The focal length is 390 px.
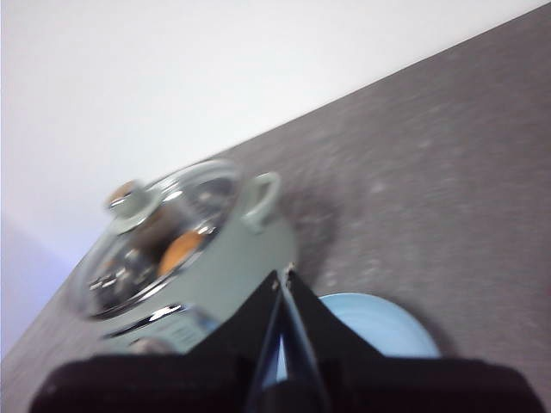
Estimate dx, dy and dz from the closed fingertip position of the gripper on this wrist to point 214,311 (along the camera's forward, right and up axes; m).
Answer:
(0.229, -0.063, -0.074)

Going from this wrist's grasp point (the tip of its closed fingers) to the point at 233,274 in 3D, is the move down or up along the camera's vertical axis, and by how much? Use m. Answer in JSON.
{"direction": "down", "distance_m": 0.040}

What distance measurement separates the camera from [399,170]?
504 millimetres

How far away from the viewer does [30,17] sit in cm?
79.2

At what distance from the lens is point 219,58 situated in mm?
785

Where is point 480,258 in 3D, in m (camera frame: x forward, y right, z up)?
(0.345, 0.175, -0.047)

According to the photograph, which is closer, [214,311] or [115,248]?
[214,311]

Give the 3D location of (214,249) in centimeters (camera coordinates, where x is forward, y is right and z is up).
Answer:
(35.7, -6.2, -4.1)

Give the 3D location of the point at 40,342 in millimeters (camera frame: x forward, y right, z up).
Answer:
(724, -451, -255)

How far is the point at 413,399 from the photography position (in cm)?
5.3

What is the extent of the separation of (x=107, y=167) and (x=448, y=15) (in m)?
0.869

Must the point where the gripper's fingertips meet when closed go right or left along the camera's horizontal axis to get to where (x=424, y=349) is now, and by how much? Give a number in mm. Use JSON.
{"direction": "right", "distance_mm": 109}

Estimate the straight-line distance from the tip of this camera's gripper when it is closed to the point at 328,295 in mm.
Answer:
256

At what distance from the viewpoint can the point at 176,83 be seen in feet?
2.760

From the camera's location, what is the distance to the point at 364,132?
0.626 m

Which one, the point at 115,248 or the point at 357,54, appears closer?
the point at 115,248

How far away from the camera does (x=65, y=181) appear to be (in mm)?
1088

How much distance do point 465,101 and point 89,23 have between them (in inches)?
28.36

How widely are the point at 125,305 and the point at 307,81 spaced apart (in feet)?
1.905

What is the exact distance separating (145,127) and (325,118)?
452mm

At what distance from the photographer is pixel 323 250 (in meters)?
0.471

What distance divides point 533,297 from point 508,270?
0.031 m

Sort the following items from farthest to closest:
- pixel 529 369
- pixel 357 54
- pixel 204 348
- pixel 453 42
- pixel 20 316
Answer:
pixel 20 316 > pixel 357 54 > pixel 453 42 > pixel 529 369 > pixel 204 348

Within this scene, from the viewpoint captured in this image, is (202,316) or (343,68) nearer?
(202,316)

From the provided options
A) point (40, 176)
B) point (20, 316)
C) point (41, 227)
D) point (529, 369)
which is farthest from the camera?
point (41, 227)

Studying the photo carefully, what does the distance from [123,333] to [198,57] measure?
0.602 m

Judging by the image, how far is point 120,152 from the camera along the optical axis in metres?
0.999
